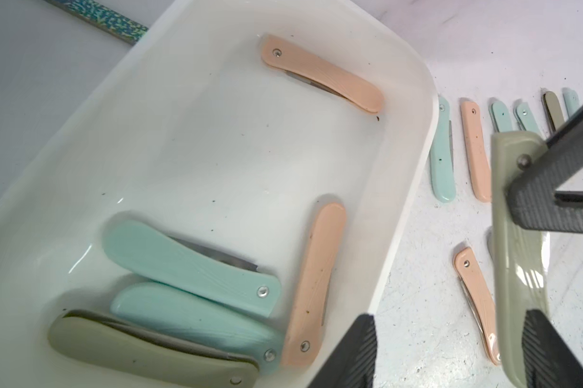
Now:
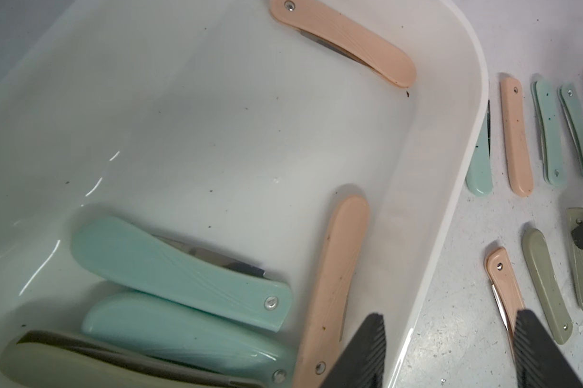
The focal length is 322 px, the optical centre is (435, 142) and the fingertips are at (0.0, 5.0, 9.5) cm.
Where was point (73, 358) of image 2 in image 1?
[106, 331]
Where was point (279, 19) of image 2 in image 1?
[269, 63]
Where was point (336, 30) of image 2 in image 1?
[316, 70]
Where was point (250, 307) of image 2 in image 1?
[246, 295]
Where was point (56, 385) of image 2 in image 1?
[91, 354]
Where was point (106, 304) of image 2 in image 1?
[129, 292]
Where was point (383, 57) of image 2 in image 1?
[356, 89]
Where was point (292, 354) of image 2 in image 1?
[281, 336]
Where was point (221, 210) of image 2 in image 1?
[221, 216]
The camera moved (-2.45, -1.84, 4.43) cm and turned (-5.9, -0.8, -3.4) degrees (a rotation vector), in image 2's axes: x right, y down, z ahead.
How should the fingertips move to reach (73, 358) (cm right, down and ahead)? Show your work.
Match in image 1: (106, 331)
Lens distortion: small
Corrected for the turn = (106, 331) rotated by (5.9, 0.8, 3.4) degrees = (122, 269)
Shift in y = 269 - 358 = -89 px
Pixels from centre = 269 - 142 = 127 px
Depth = (focal length * move down - pixels from centre * move ahead) / shift = (322 * (-1.84) - 127 * 4.43) / (-89) = (-592.48 - 562.61) / (-89) = -1155.09 / (-89) = 13.0 cm
Right of the camera ≈ -14.7 cm
Down from the camera ≈ 8.2 cm
From the fingertips = (right, down, depth) - fingertips = (-14.7, 8.2, 13.0) - (0.0, 5.0, 9.5) = (-14.7, 3.2, 3.5) cm
Between the fingers? no
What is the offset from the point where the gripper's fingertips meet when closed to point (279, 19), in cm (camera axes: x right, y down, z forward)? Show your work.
Match in image 1: (269, 63)
Lens distortion: small
Corrected for the turn = (269, 63) rotated by (5.9, 0.8, 3.4) degrees = (275, 18)
Shift in x = 275 - 279 = -4 px, too small to triangulate
Estimated depth ≈ 19.0 cm
Right of the camera ≈ -9.2 cm
Down from the camera ≈ -6.8 cm
From the fingertips = (right, down, depth) - fingertips = (-9.2, -6.8, 19.0) - (0.0, 5.0, 9.5) = (-9.2, -11.8, 9.5) cm
Between the fingers? no
